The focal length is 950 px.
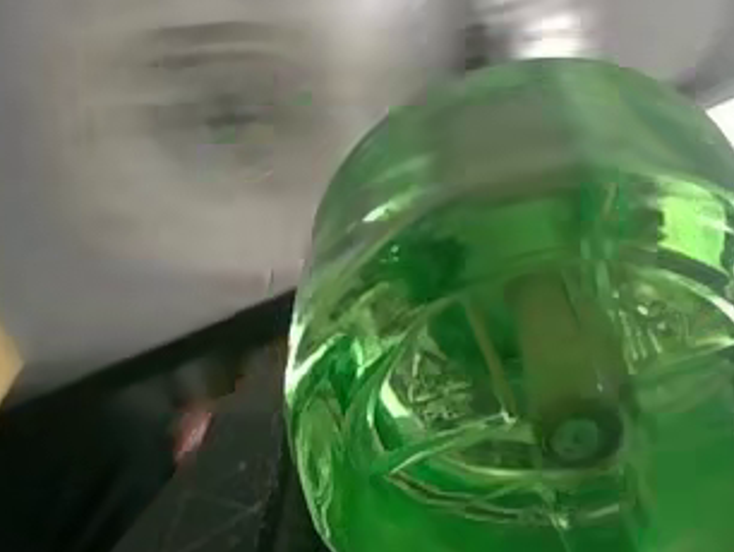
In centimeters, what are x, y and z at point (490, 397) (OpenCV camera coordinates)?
(0.9, 0.9, 6.9)

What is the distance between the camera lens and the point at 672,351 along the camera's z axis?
6.6 cm

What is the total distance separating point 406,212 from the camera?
70 mm

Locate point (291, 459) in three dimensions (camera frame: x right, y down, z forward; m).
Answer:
(-0.006, 0.014, 0.072)

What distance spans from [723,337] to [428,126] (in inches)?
1.31

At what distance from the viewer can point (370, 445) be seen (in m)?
0.071

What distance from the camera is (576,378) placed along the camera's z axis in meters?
0.067

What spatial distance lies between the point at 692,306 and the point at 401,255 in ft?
0.068

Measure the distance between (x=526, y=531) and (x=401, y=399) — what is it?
0.046 ft

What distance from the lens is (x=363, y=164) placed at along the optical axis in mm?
88

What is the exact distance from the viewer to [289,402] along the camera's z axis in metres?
0.072

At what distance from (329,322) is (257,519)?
0.59 inches

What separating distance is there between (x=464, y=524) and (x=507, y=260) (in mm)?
21

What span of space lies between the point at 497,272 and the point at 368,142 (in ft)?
0.105

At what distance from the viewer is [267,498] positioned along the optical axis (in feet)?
0.221

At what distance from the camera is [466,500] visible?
0.234 ft

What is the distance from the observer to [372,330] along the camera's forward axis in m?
0.069

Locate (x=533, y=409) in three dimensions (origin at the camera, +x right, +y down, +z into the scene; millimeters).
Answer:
(12, 10, 68)
